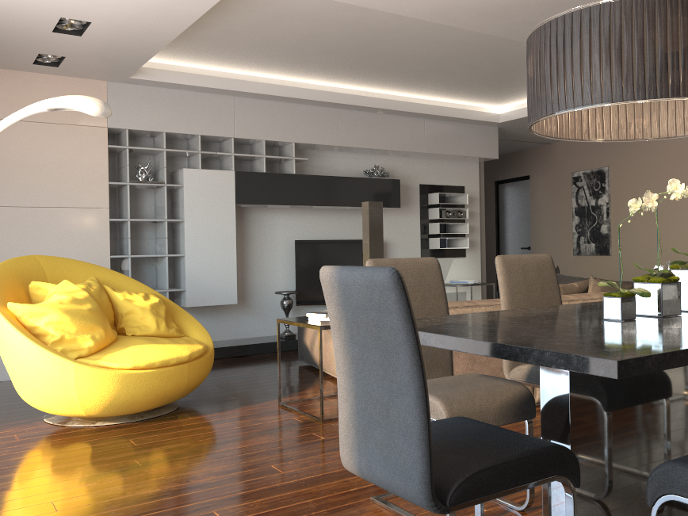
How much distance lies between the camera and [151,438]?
3927 mm

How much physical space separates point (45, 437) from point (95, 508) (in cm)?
134

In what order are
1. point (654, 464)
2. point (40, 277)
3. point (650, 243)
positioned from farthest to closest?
1. point (650, 243)
2. point (40, 277)
3. point (654, 464)

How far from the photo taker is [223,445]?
146 inches

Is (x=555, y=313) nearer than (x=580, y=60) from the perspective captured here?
No

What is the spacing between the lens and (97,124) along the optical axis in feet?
20.5

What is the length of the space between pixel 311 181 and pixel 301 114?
2.25ft

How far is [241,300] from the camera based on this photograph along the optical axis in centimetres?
730

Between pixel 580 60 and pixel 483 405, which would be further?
pixel 483 405

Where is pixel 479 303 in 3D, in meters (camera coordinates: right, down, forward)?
(0.82, 0.27, 4.14)

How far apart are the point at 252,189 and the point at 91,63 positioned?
1854mm

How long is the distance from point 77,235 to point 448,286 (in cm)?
405

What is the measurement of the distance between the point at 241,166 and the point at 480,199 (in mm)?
3503

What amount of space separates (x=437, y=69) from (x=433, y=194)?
2.13 metres

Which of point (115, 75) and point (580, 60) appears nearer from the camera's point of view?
point (580, 60)

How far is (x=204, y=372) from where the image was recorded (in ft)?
15.5

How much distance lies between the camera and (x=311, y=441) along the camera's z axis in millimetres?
3726

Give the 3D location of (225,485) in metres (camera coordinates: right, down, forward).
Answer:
(-0.50, 0.98, 3.09)

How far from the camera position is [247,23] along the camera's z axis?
17.2 ft

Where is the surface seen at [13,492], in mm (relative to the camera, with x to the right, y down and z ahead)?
(-1392, 993, 3148)

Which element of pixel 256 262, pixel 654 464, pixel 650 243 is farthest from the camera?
pixel 650 243

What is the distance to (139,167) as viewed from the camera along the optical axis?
6494mm

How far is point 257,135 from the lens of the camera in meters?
6.97
